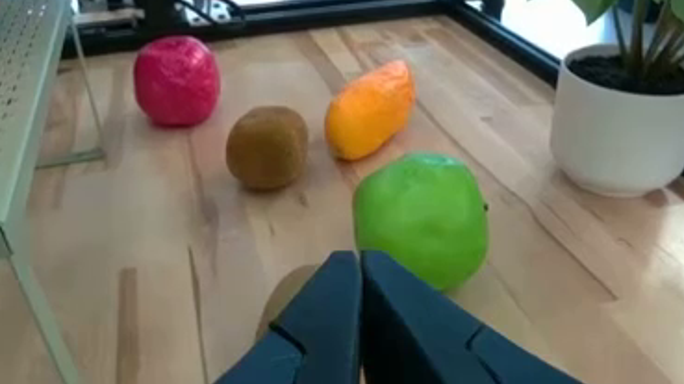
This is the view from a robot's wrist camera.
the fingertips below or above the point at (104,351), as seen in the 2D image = above
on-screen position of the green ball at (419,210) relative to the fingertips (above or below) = above
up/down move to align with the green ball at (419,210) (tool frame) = 0.068 m down
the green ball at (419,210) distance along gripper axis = 0.189 m
